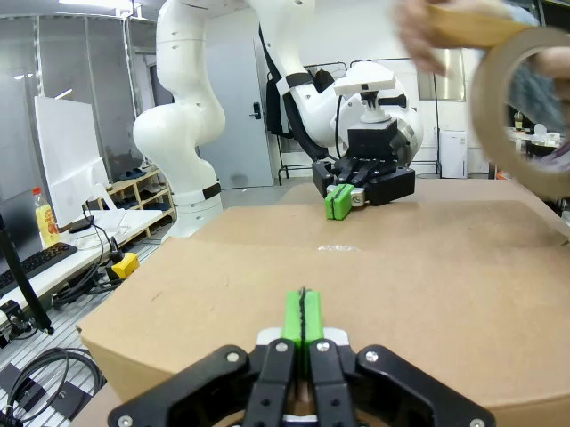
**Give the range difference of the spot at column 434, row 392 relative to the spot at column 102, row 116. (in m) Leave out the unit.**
-2.68

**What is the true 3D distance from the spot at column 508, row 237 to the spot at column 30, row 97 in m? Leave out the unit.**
3.10

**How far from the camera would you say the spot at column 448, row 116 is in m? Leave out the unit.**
3.42

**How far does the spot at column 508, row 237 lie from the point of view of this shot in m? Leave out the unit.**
0.22

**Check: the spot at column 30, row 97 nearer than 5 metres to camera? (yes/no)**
Yes.

